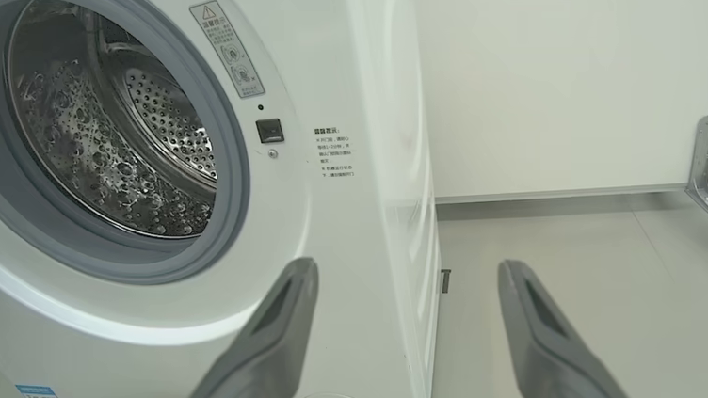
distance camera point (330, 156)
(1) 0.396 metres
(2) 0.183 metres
1
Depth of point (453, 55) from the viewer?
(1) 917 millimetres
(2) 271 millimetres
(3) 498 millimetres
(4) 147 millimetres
1
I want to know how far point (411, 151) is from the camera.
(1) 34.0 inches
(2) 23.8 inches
2
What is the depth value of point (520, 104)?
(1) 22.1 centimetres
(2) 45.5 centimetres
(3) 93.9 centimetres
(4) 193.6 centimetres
3
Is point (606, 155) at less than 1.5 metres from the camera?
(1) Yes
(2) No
1
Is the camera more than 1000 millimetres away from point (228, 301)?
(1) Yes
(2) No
2
